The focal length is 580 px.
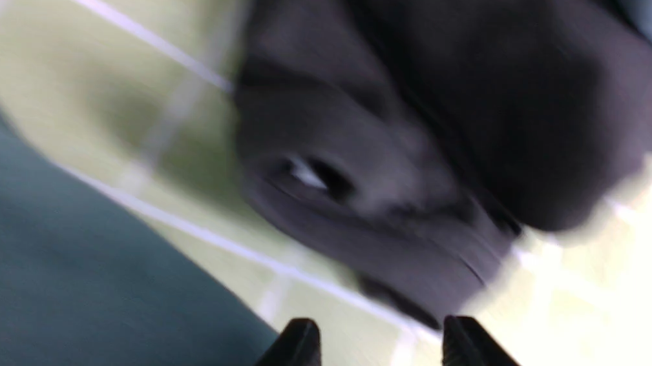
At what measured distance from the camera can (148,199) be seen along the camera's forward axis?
172 mm

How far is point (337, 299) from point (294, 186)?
56 mm

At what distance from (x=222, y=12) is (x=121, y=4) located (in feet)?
0.100

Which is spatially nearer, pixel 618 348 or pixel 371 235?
pixel 371 235

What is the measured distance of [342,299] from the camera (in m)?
0.191

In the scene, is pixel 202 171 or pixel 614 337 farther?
pixel 614 337

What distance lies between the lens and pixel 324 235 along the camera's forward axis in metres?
0.157

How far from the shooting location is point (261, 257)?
0.183 metres

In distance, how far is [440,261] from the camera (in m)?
0.170

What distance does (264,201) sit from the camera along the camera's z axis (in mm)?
151

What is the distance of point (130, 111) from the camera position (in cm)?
17.6

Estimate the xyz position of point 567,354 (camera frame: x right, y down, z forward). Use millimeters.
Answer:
(93, 66, 217)

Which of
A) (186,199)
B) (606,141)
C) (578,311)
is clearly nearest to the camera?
(606,141)

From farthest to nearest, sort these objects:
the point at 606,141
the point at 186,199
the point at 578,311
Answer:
the point at 578,311, the point at 186,199, the point at 606,141

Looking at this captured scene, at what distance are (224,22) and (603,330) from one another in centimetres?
18.5

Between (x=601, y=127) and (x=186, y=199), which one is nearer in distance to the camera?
(x=601, y=127)

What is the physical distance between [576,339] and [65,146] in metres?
0.191

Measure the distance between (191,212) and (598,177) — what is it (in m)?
0.116

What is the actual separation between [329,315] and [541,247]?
0.298ft

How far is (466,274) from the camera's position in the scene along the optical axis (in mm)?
173

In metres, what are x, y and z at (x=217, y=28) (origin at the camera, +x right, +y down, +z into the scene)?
(-0.035, -0.050, 0.194)

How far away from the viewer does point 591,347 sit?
0.733 ft

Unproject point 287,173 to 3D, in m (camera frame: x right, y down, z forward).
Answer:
(-0.010, -0.002, 0.151)
